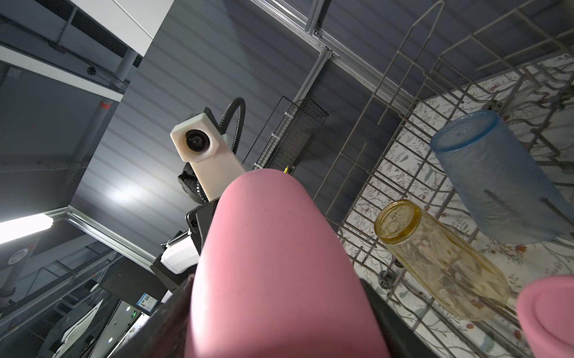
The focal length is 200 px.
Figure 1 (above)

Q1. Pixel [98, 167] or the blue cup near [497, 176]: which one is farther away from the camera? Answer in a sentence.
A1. Between pixel [98, 167] and the blue cup near [497, 176], the one lying at greater depth is pixel [98, 167].

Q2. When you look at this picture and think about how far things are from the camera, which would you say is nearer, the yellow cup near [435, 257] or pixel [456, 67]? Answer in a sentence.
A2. The nearer to the camera, of the yellow cup near [435, 257] and pixel [456, 67], is the yellow cup near [435, 257].

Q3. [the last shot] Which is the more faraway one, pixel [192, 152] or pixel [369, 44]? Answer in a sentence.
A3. Between pixel [192, 152] and pixel [369, 44], the greater distance from the camera belongs to pixel [369, 44].

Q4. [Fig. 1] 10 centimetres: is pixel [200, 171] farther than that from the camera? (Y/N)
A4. Y

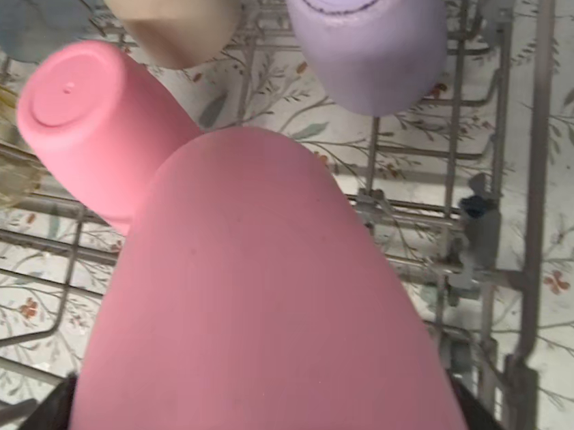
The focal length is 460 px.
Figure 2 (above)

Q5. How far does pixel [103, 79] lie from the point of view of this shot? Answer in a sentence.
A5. Pixel [103, 79] lies at roughly 20 centimetres from the camera.

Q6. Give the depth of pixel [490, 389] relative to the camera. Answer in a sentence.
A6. The picture puts pixel [490, 389] at a depth of 25 centimetres.

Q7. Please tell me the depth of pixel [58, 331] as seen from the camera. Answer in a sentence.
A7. Seen from the camera, pixel [58, 331] lies at a depth of 36 centimetres.

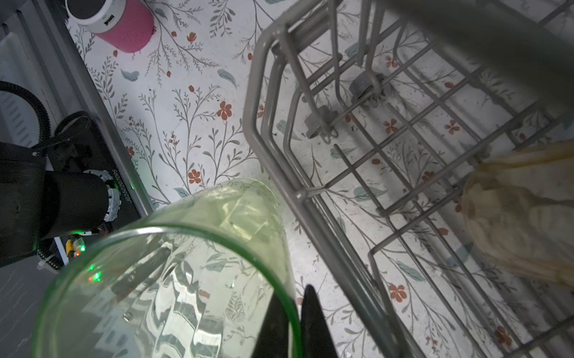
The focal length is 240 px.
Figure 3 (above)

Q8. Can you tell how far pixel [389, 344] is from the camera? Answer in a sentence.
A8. Pixel [389, 344] appears at a camera distance of 9 centimetres.

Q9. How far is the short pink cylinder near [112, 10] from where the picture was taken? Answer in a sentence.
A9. From the look of it, the short pink cylinder near [112, 10] is 25 centimetres from the camera.

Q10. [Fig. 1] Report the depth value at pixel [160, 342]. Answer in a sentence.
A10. The distance from the camera to pixel [160, 342] is 6 centimetres.

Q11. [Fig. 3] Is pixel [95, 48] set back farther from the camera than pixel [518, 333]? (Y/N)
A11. Y

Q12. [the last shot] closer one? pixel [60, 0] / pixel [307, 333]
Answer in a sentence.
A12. Measured from the camera, the closer of pixel [60, 0] and pixel [307, 333] is pixel [307, 333].

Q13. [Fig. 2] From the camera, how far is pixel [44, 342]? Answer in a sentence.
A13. The estimated depth of pixel [44, 342] from the camera is 36 centimetres.

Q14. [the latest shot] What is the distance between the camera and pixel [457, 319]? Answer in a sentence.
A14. Pixel [457, 319] appears at a camera distance of 21 centimetres.

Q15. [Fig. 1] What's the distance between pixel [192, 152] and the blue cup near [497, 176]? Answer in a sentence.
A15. The segment joining pixel [192, 152] and the blue cup near [497, 176] has a length of 32 centimetres.

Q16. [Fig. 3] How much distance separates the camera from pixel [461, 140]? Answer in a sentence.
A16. The estimated depth of pixel [461, 140] from the camera is 22 centimetres.

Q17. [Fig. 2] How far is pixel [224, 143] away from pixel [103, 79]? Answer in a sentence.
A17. The Euclidean distance from pixel [224, 143] to pixel [103, 79] measures 11 centimetres.

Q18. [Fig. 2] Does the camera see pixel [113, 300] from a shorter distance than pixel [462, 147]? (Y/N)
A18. Y

